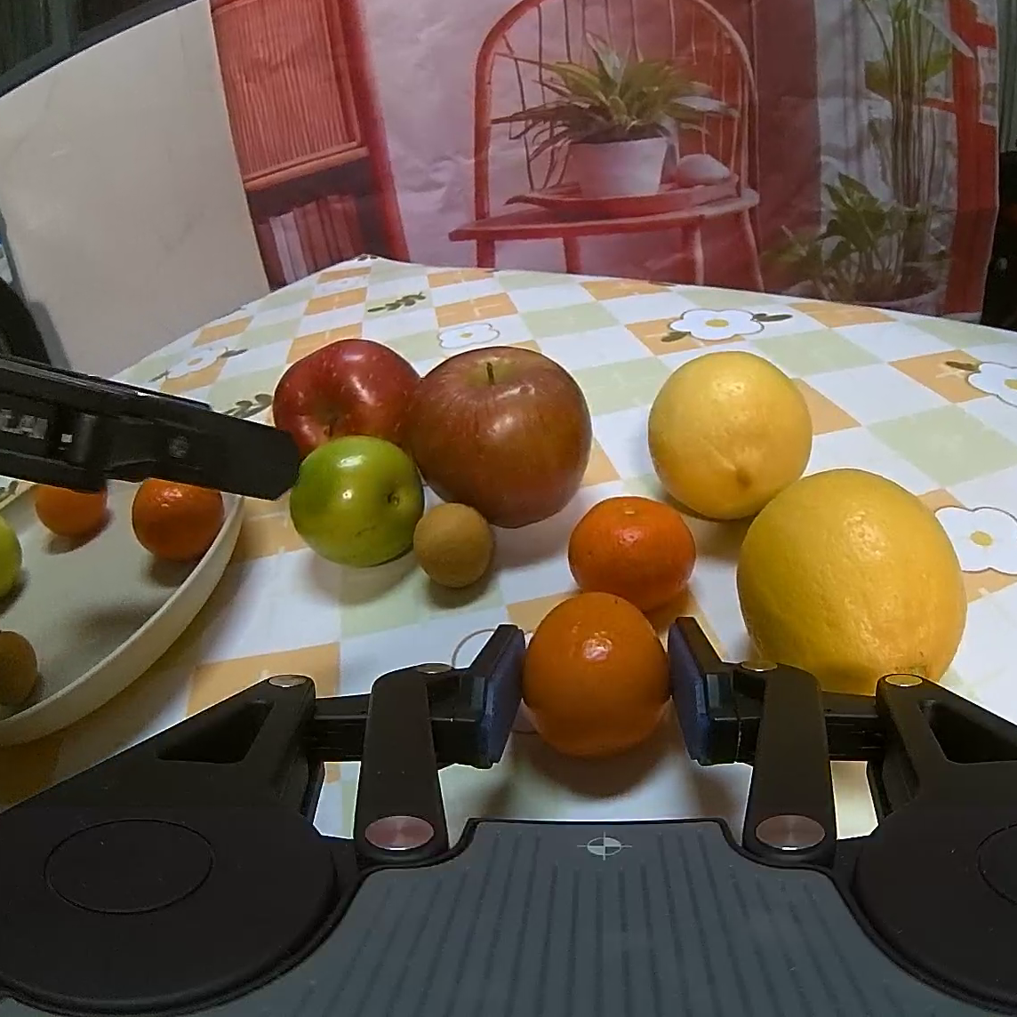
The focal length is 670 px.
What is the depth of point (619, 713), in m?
0.127
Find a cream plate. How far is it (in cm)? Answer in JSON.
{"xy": [210, 573], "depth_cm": 19.7}
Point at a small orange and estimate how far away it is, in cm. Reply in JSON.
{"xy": [596, 676], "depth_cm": 12.8}
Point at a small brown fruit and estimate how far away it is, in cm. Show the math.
Position in the image: (454, 544)
Endpoints: (440, 586), (466, 505)
Span in the image = √((466 - 440)² + (586 - 505)²) = 85 px
Actual span ≈ 2.7 cm
Depth = focal length × actual span / span in the image = 670 × 2.7 / 85 = 21.3 cm
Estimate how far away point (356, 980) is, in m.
0.038
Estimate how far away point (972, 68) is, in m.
0.845
